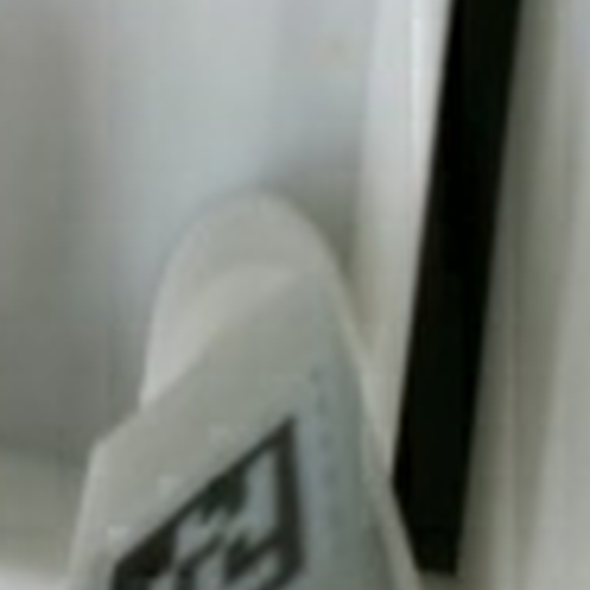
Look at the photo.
Determine the distance from pixel (586, 421) to pixel (377, 269). I need it in inches. Number only. 1.3
For this image, determine the depth of pixel (440, 149). I need it in inches. Number only. 6.0
closer to camera: pixel (358, 250) or pixel (586, 421)? pixel (586, 421)
Estimate depth: pixel (28, 275). I need it in inches. Number only. 5.9
How far does the camera sit from pixel (282, 53)? I need it in inches. Number only. 5.9
Give me the direct distance from pixel (440, 149) to pixel (193, 85). I need it in inches. Number only. 1.5
